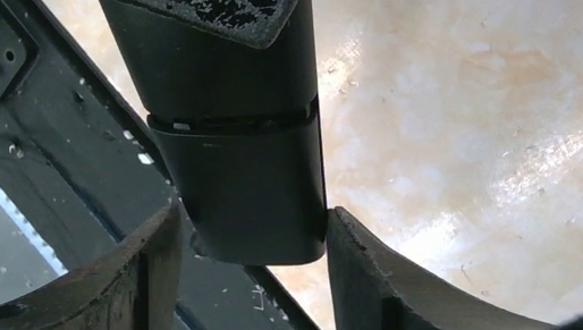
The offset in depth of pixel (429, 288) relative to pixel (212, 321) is -23 cm.
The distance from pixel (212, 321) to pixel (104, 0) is 27 cm.
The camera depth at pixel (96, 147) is 31 cm.
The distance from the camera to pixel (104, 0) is 8 cm.
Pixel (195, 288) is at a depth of 32 cm.
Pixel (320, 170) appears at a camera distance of 12 cm.
